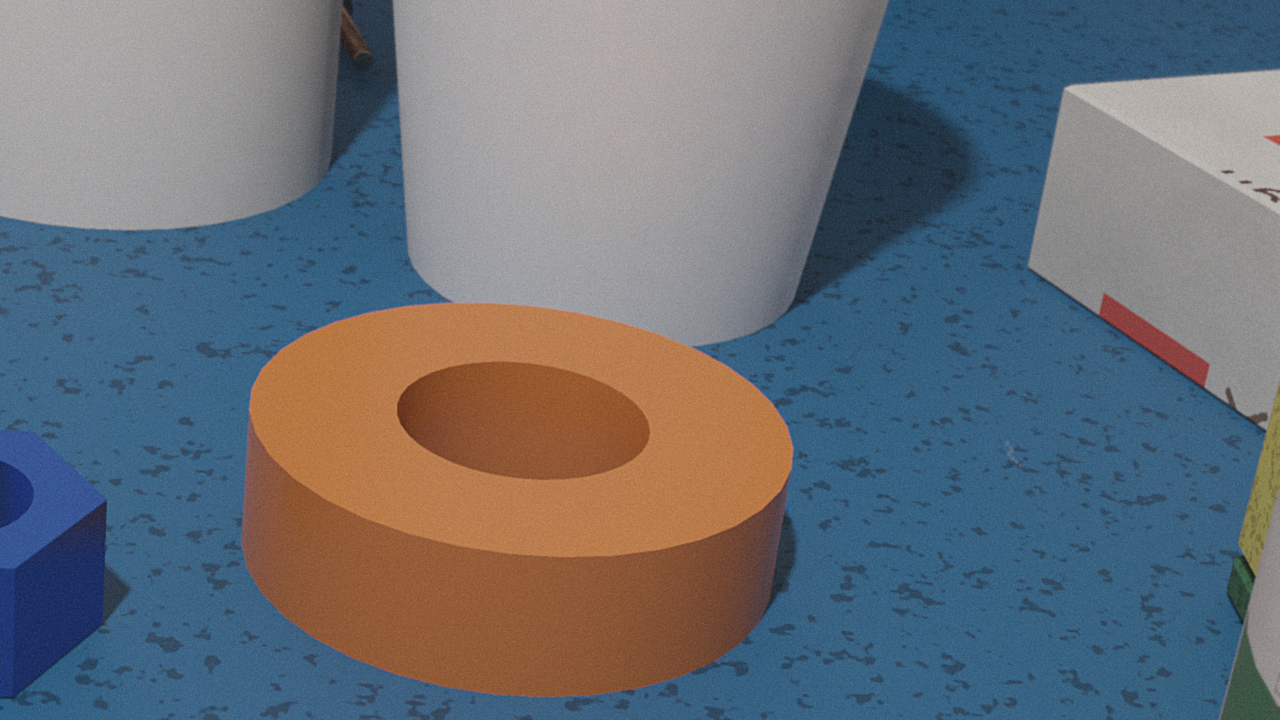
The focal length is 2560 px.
**Question:** depth of the point at 438,198
(in inches) Roughly is fine. Just the number.
**Answer:** 15

**Question:** Please compute the straight-line distance between the point at 857,362 and the point at 791,46. (in inches) Roughly is fine. Just the number.
**Answer:** 2

**Question:** Along the viewing direction, how far away is the point at 1122,340 (inches)? Roughly is fine. Just the number.
**Answer:** 16

**Question:** i need the depth for the point at 857,362
(in inches) Roughly is fine. Just the number.
**Answer:** 16

